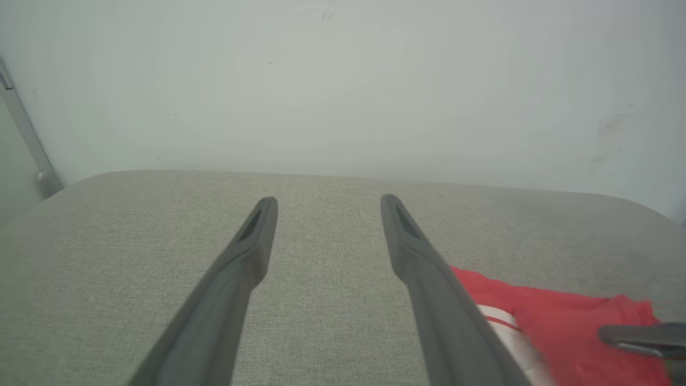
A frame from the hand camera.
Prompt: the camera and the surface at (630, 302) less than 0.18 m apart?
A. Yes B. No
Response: B.

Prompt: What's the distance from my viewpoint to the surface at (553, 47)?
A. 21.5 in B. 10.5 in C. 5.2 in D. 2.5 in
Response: A.

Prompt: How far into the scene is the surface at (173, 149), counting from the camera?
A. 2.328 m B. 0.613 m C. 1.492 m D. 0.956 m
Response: B.

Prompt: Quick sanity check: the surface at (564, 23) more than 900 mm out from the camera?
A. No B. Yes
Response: A.

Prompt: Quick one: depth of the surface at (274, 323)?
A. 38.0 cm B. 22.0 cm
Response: B.

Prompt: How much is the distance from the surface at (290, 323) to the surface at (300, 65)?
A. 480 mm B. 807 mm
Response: A.

